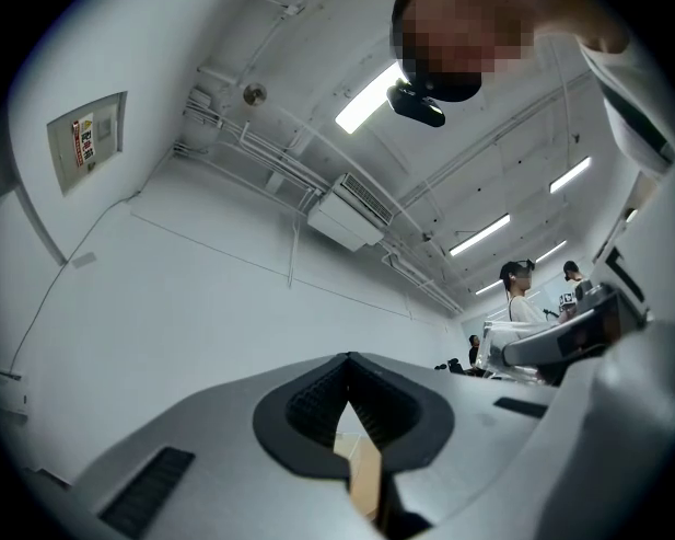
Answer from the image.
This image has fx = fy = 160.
Relative to the camera, point <418, 354> sits at a depth of 2.70 m.
The scene depth at point <323, 171> is 2.09 m.
Straight-line distance, point <197, 245> to point <418, 354>: 3.60 m.
Point <463, 257> is farther from the camera than point <197, 245> by 2.96 m.
In camera coordinates, point <347, 282> has a depth of 2.35 m.
Seen from the camera, point <299, 232> lies at a depth of 2.18 m.
Point <384, 328> appears at a camera distance of 2.40 m.
